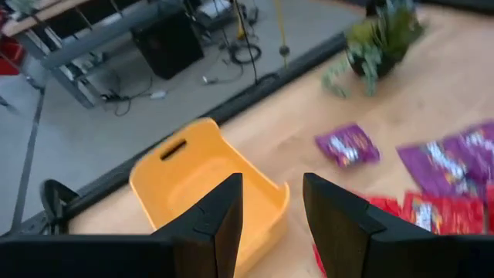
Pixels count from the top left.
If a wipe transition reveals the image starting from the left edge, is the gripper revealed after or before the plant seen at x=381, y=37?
before

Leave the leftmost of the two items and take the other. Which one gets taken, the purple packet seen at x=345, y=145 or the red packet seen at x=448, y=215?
the red packet

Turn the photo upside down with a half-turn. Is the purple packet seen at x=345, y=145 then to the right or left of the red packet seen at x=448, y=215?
right

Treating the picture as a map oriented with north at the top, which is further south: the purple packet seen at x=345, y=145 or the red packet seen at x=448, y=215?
the red packet

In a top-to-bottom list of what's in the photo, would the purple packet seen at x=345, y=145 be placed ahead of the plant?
no

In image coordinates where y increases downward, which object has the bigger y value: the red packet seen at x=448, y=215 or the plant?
the red packet

